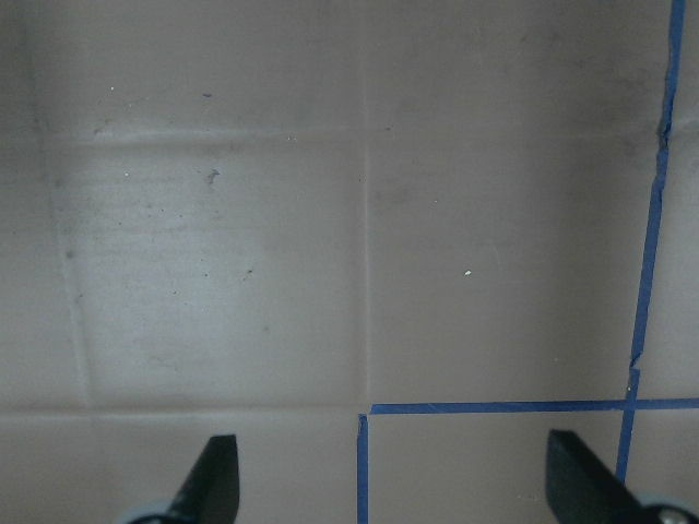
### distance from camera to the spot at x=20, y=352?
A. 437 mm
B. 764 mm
A

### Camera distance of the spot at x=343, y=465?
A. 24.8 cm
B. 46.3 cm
B

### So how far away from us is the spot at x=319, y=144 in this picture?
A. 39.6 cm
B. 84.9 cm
A

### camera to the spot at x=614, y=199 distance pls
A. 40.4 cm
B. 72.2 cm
A

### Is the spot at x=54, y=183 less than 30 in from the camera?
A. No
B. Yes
B

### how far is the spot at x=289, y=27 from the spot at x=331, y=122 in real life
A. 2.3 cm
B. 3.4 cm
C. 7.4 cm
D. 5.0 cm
C

